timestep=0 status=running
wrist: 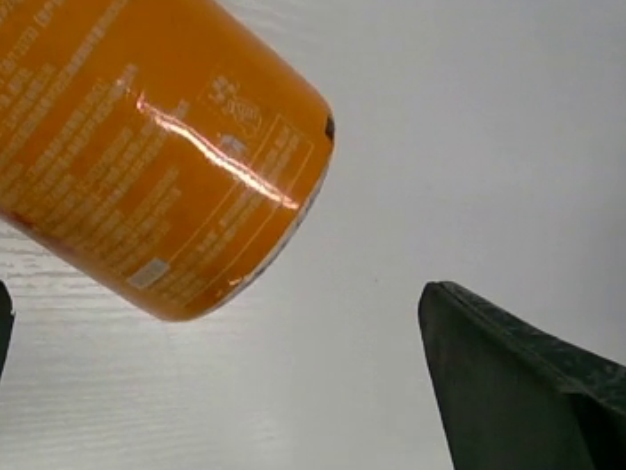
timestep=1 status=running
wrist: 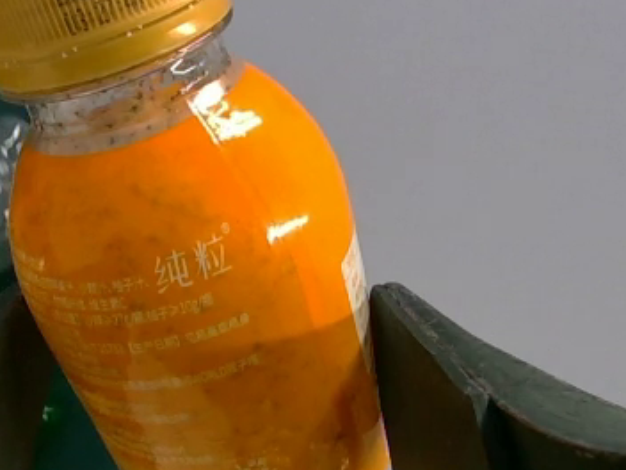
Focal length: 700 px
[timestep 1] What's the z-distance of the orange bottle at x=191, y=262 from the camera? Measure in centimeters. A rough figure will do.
around 10 cm
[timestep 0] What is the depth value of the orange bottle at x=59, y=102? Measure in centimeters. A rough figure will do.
around 11 cm
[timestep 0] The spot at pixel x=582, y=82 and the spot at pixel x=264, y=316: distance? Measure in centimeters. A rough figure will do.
around 16 cm
